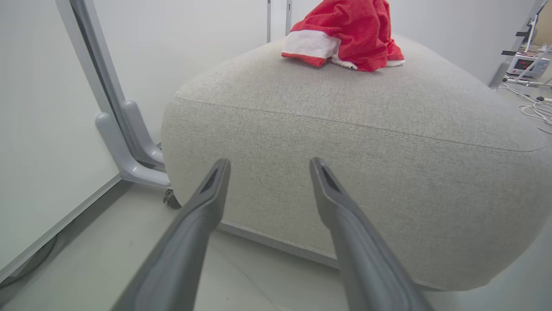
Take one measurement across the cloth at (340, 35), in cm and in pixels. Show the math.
True span ≈ 15.6 cm
Endpoints: (288, 35), (390, 35)
Apparent span = 390 - 288 = 102 px
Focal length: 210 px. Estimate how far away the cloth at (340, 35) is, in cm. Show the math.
Depth = focal length × true span / apparent span = 210 × 15.6 / 102 = 32.1 cm
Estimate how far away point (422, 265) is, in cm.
27.3
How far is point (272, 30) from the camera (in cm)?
145.6
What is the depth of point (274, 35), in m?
1.473
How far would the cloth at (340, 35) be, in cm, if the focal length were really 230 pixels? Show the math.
Depth = focal length × true span / apparent span = 230 × 15.6 / 102 = 35.2 cm
